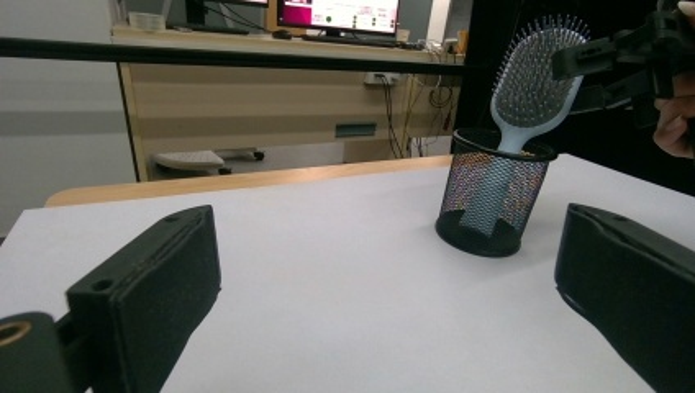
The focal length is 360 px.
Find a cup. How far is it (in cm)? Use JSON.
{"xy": [495, 177], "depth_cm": 29.6}
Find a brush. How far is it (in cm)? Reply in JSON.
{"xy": [531, 100], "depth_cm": 33.0}
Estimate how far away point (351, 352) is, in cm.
21.3
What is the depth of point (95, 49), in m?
0.840
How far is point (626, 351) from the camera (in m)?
0.072
